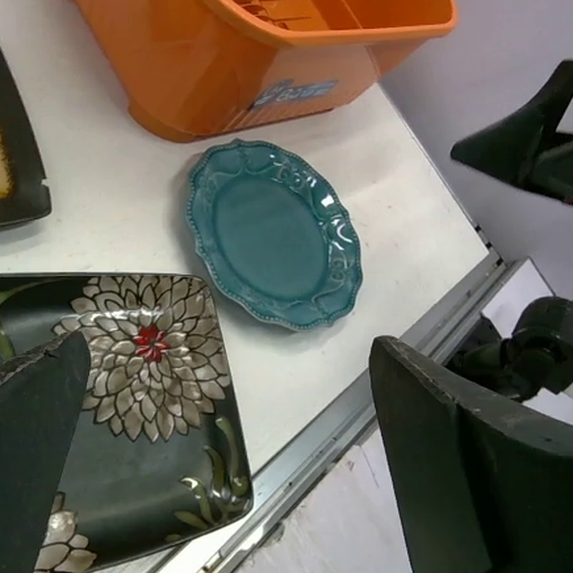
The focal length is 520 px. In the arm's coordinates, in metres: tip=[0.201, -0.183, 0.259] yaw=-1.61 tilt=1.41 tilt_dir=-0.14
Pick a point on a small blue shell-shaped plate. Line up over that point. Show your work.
Small blue shell-shaped plate: at (276, 237)
Spot straight below the gripper: (37, 464)
Error right in the picture ≈ 0.183 m
Error up in the picture ≈ 0.233 m
Picture right, in the arm's axes = (cos(yaw), sin(yaw)) = (cos(-1.61), sin(-1.61)) = (-0.039, -0.999)
Picture up, in the arm's axes = (-sin(yaw), cos(yaw)) = (0.999, -0.039)
Move = error right × picture right + error up × picture up = 0.183 × (-0.039, -0.999) + 0.233 × (0.999, -0.039) = (0.226, -0.192) m
Target = tip + move = (0.201, -0.183) + (0.226, -0.192) = (0.427, -0.375) m
Length of the move = √(0.226² + (-0.192)²) = 0.297 m
Already lined up (within 0.02 m)? 0.297 ≥ 0.02, so no
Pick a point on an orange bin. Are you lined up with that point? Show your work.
Orange bin: at (216, 49)
Spot straight below the gripper: (37, 464)
Error right in the picture ≈ 0.040 m
Error up in the picture ≈ 0.273 m
Picture right, in the arm's axes = (cos(yaw), sin(yaw)) = (cos(-1.61), sin(-1.61)) = (-0.039, -0.999)
Picture up, in the arm's axes = (-sin(yaw), cos(yaw)) = (0.999, -0.039)
Move = error right × picture right + error up × picture up = 0.040 × (-0.039, -0.999) + 0.273 × (0.999, -0.039) = (0.271, -0.051) m
Target = tip + move = (0.201, -0.183) + (0.271, -0.051) = (0.472, -0.234) m
Length of the move = √(0.271² + (-0.051)²) = 0.276 m
Lined up (within 0.02 m)? 0.276 ≥ 0.02, so no
